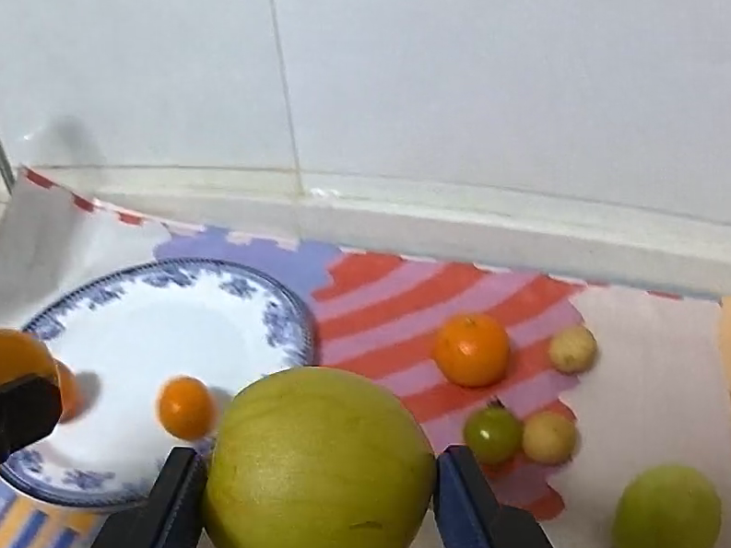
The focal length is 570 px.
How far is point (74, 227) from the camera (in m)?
0.47
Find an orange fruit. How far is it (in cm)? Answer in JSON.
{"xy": [473, 347], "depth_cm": 29.3}
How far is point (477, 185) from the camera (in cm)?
36.7
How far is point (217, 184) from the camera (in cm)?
45.4
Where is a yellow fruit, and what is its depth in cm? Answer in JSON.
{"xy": [575, 347], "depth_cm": 29.1}
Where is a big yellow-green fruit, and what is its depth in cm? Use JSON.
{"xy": [319, 488], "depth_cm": 9.9}
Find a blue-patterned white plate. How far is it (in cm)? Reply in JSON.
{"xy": [217, 322], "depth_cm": 37.4}
